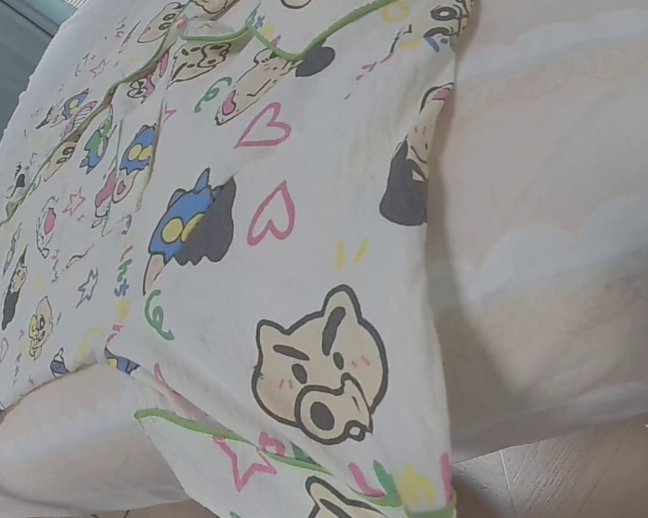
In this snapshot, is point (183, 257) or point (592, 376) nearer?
point (592, 376)

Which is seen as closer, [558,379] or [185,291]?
[558,379]

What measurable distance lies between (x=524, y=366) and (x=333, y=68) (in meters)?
0.13

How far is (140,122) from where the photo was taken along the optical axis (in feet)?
0.80

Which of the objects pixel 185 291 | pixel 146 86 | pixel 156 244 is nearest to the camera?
pixel 185 291

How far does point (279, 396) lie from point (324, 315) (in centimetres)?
2.8

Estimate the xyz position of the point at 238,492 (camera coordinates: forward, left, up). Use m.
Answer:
(0.108, 0.032, -0.073)

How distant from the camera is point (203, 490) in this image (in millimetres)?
116

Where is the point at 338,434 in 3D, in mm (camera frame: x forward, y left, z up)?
(90, -2, -45)

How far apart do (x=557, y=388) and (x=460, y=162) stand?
0.07 metres

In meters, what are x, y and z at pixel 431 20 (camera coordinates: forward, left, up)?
(0.133, -0.035, 0.093)

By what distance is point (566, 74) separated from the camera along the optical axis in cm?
10.4

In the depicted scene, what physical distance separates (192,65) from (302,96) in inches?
4.50

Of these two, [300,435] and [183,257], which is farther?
[183,257]

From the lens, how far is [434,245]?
0.346ft

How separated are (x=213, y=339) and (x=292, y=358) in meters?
0.04

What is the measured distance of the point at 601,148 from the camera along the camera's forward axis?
0.294 ft

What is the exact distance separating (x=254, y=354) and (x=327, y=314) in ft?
0.09

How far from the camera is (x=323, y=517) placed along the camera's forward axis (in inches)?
3.48

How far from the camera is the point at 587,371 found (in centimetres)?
8.1

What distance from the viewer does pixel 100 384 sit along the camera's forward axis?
0.18 metres

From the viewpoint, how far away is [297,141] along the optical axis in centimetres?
14.1

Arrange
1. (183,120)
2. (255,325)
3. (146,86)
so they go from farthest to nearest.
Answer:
(146,86), (183,120), (255,325)
